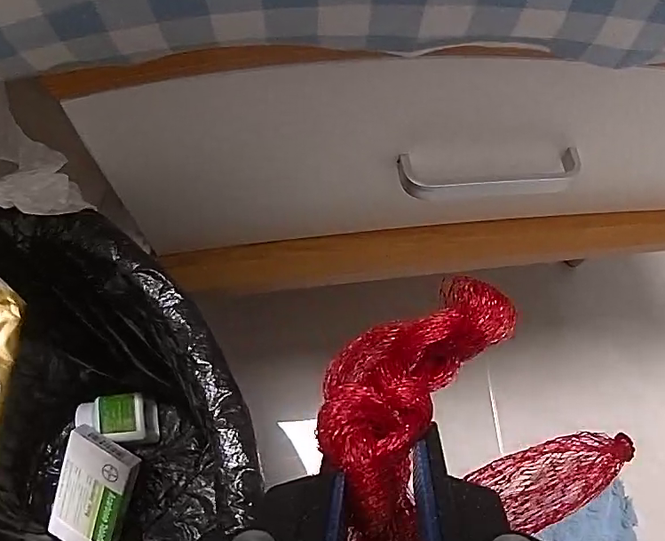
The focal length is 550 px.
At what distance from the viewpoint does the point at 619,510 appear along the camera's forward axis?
0.382m

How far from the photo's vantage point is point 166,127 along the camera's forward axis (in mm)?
231

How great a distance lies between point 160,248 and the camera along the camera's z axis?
0.335 metres

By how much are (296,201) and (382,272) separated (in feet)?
0.261

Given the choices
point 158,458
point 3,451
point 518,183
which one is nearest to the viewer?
point 518,183

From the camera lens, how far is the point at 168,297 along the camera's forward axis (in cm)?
23.0

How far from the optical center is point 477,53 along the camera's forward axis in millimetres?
209

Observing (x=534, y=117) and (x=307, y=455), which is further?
(x=307, y=455)

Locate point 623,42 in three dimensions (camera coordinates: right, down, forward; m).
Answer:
(0.095, -0.078, 0.153)

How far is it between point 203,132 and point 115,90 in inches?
1.91

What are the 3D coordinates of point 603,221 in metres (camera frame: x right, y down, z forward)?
(0.190, -0.037, 0.353)

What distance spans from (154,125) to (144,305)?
0.266 feet

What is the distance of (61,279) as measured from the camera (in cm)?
27.3

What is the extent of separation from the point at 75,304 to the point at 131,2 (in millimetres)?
214

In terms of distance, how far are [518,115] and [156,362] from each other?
26.3cm

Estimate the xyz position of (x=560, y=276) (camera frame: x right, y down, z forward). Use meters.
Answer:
(0.229, 0.004, 0.518)

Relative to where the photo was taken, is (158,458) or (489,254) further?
(158,458)

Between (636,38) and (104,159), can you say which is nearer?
(636,38)

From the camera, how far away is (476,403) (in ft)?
1.545

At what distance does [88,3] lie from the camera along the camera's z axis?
0.404 feet

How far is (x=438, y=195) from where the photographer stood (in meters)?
0.276

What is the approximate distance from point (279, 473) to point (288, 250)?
21.6 cm

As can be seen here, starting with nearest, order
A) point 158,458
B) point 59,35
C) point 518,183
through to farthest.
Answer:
point 59,35 → point 518,183 → point 158,458
